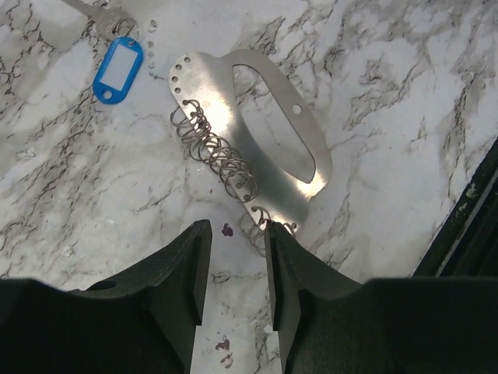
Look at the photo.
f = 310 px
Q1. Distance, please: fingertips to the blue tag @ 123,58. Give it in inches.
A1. About 5.9 in.

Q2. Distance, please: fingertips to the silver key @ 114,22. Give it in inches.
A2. About 6.9 in.

